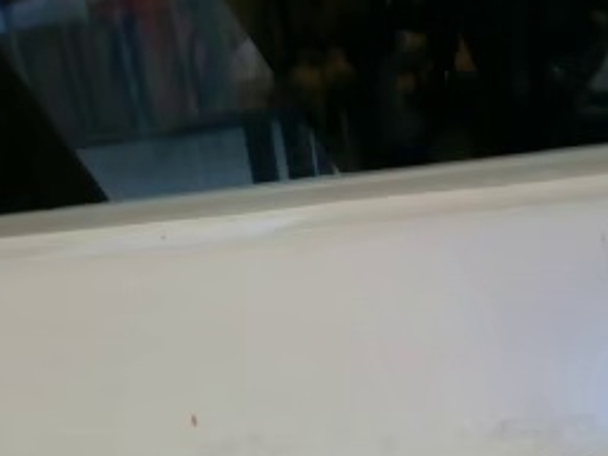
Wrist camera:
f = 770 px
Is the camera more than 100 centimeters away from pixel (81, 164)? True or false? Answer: False.
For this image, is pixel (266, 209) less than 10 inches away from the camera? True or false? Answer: False.
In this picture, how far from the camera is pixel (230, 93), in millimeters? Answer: 639 millimeters or so.
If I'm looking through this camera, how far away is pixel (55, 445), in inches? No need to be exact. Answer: The camera is 30 inches from pixel (55, 445).
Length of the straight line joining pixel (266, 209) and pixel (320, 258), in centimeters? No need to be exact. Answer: About 6 centimeters apart.
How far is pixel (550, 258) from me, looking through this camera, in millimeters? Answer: Around 625 millimeters.
